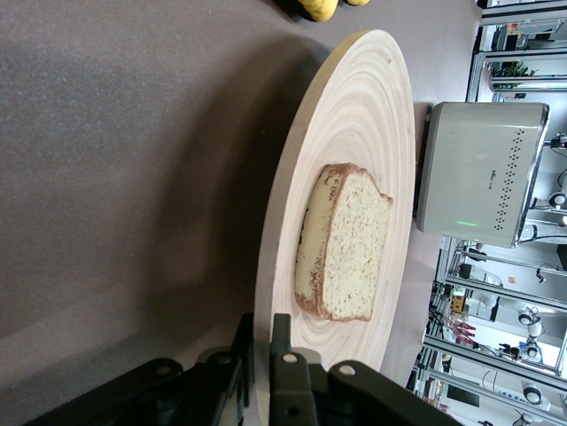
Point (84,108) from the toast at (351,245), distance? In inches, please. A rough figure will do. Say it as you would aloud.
seven inches

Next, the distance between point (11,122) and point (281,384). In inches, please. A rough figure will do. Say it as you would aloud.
four inches

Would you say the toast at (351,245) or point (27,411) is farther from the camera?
the toast at (351,245)

